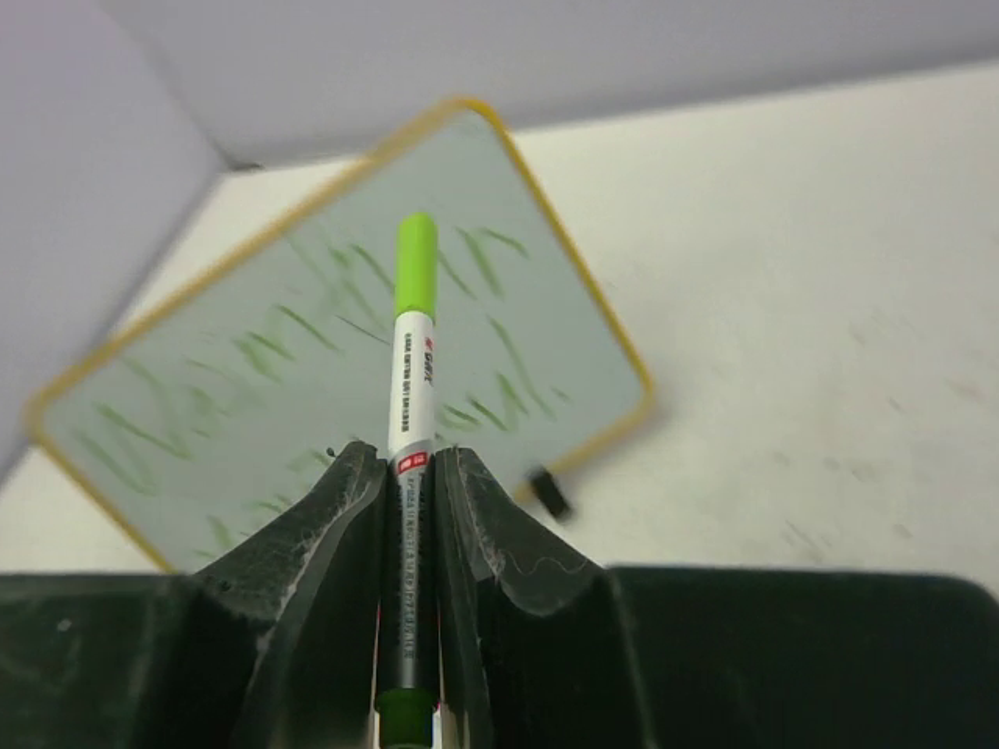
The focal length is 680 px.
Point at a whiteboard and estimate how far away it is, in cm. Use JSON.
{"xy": [191, 422], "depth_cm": 37.1}
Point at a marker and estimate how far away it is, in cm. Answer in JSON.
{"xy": [406, 624], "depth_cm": 10.8}
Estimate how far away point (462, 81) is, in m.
0.669
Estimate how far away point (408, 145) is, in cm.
33.9
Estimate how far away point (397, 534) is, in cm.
12.0
